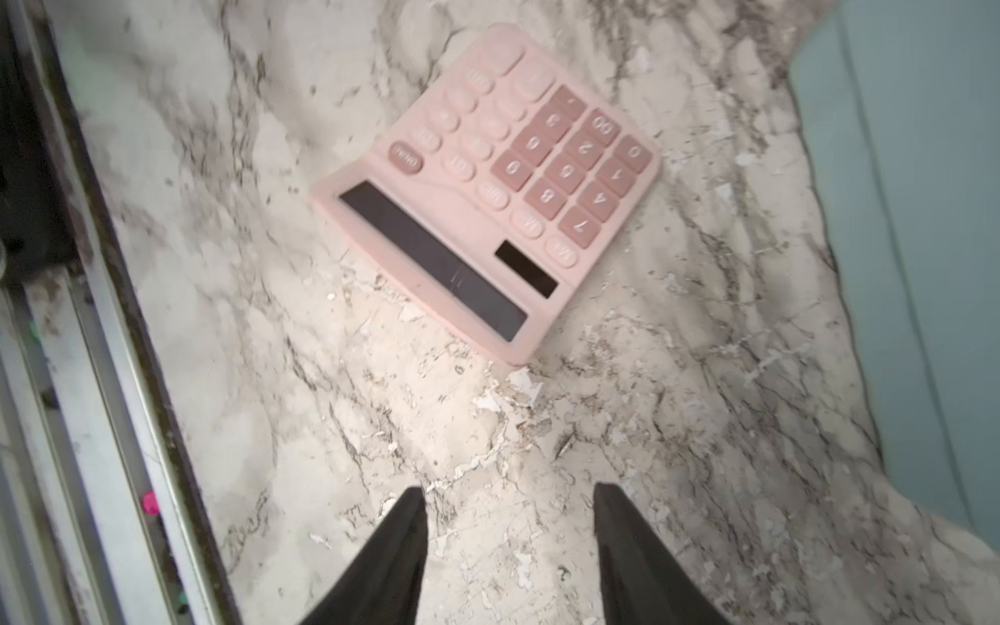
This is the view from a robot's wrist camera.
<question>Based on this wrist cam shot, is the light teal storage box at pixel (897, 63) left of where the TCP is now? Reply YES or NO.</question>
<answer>NO.</answer>
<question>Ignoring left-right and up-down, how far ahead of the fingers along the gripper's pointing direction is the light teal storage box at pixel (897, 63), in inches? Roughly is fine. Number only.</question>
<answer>5</answer>
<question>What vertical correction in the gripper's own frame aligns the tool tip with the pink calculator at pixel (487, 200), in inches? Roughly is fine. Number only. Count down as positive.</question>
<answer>-2</answer>
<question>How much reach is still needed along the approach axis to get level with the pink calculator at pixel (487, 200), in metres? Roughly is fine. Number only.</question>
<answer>0.11</answer>
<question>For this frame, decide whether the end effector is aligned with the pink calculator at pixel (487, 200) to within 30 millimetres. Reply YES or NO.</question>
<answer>NO.</answer>
